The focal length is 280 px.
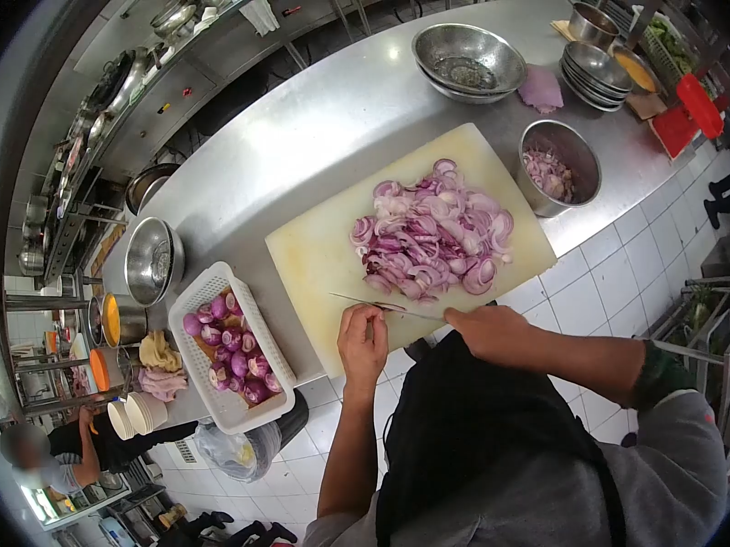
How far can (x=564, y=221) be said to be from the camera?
1.430 ft

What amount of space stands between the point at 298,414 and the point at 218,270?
114.8 centimetres

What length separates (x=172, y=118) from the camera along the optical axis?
1.287m

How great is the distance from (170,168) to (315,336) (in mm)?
1131

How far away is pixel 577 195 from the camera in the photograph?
1.374ft

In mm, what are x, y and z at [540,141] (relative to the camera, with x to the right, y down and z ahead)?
(347, -265, 435)

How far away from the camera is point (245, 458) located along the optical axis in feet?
3.184

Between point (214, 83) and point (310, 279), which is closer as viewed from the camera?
point (310, 279)

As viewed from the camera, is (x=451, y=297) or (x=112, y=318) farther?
(x=112, y=318)

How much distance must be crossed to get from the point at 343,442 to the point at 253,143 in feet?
2.243

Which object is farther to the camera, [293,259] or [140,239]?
[140,239]

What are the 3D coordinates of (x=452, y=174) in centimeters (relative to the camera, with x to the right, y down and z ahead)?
(15.0, -17.2, 44.7)

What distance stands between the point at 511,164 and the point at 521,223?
144mm

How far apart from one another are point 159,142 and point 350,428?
2134 mm

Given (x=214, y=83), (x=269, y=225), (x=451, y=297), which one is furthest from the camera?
(x=214, y=83)

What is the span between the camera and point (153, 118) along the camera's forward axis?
1.189m

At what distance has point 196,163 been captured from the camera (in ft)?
2.223

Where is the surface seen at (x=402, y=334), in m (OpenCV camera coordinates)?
(0.063, 0.104, 0.469)

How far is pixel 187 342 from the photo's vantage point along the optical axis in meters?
0.552

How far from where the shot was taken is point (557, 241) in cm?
44.4

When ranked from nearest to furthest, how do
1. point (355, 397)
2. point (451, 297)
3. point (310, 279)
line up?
point (355, 397)
point (451, 297)
point (310, 279)

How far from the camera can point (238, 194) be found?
614mm

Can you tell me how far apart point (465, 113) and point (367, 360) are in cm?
53.1
